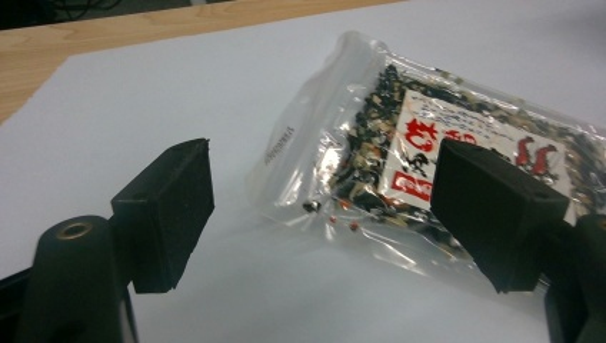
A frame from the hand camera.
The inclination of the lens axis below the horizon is 57 deg.
